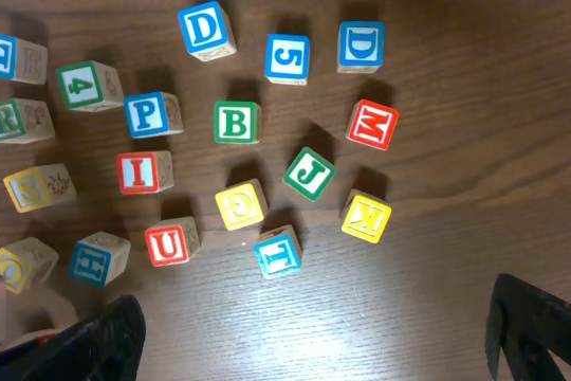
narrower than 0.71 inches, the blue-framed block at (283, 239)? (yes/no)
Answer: no
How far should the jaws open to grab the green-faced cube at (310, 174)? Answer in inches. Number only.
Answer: 1.2
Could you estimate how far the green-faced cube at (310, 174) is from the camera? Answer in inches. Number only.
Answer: 10.1
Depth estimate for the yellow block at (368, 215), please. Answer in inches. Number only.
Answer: 10.2
